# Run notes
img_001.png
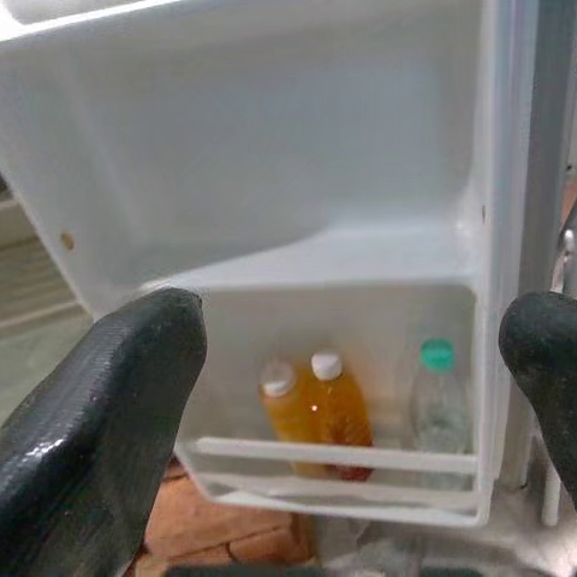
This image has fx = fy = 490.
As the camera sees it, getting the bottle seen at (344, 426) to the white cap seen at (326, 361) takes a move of 21 mm to the left, 80 mm up and 39 mm back.
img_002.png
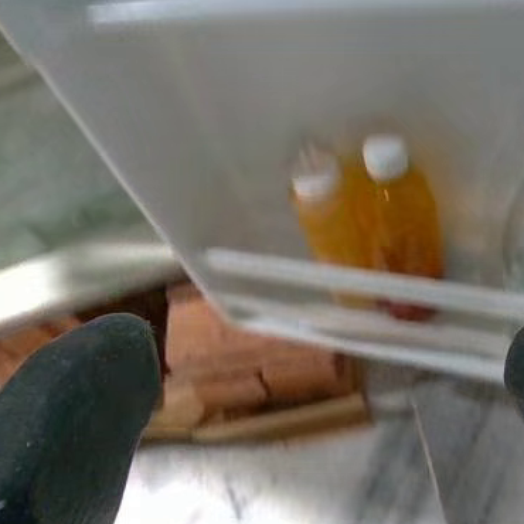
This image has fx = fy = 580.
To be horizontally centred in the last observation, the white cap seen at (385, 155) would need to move left.
